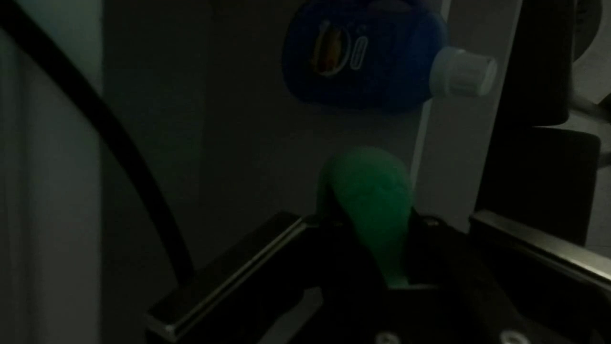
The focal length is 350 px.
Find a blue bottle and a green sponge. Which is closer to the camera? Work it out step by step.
Blue bottle: pixel (366, 60), depth ≈ 20.0 cm
Green sponge: pixel (372, 183), depth ≈ 14.0 cm
Compare the depths: 14.0 < 20.0
Closer to the camera: green sponge
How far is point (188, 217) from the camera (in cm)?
38.9
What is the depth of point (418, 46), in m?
0.186
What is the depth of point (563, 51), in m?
0.319
